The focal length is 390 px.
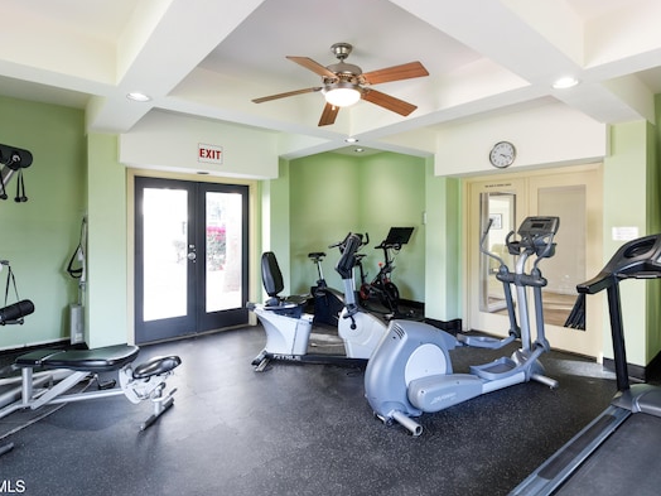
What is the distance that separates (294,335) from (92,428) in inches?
71.6

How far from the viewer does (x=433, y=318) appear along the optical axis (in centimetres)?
536

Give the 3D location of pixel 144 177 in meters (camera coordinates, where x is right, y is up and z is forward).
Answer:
(-2.21, 0.84, 4.65)

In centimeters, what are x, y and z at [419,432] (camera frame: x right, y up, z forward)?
(61, -125, 265)

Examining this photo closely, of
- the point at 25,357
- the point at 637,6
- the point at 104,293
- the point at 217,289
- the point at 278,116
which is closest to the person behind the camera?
the point at 637,6

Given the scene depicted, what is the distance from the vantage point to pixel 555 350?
14.6ft

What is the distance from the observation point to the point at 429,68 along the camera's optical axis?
318 cm

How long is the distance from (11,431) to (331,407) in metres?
2.25

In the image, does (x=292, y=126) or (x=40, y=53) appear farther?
(x=292, y=126)

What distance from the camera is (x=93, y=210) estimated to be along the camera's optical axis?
4.14 metres

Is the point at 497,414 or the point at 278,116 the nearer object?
the point at 497,414

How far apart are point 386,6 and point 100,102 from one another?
2.62 m

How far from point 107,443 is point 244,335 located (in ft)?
8.44

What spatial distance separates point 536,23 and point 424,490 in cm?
255

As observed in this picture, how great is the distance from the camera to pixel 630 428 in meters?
2.17

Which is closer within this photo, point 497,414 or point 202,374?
point 497,414

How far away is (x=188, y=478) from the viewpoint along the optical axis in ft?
7.34

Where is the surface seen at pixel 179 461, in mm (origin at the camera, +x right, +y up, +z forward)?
(-918, -1299, 2406)

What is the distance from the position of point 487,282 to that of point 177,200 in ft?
13.8

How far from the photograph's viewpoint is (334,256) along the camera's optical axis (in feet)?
22.5

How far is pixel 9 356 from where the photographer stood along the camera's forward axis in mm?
4198

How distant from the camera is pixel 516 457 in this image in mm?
2394

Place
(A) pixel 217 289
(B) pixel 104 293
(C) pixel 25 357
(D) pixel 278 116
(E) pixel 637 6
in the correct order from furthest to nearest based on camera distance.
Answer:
(A) pixel 217 289 > (B) pixel 104 293 > (D) pixel 278 116 > (C) pixel 25 357 > (E) pixel 637 6
